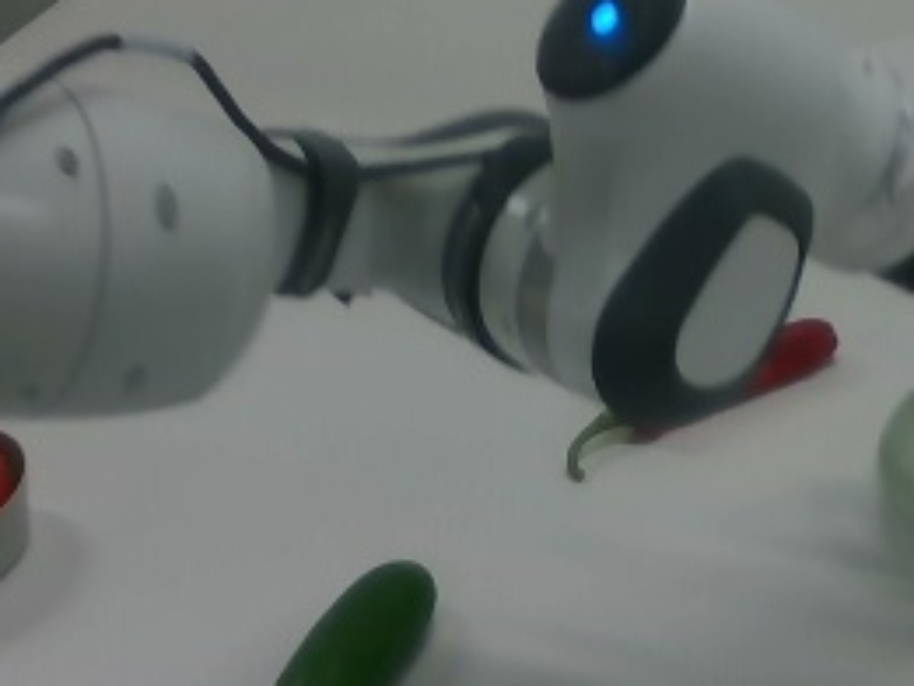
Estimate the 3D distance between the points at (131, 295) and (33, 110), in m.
0.064
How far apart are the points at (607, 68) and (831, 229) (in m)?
0.136
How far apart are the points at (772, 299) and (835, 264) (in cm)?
9.1
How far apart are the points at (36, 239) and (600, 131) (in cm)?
23.3
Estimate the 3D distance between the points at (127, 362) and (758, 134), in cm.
26.7
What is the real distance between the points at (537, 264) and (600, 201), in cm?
4.2
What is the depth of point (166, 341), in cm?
64.8
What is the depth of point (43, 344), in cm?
63.1
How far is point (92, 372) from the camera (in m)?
0.640
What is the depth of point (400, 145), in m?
0.857
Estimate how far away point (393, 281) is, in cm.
86.3
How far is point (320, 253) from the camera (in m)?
0.823
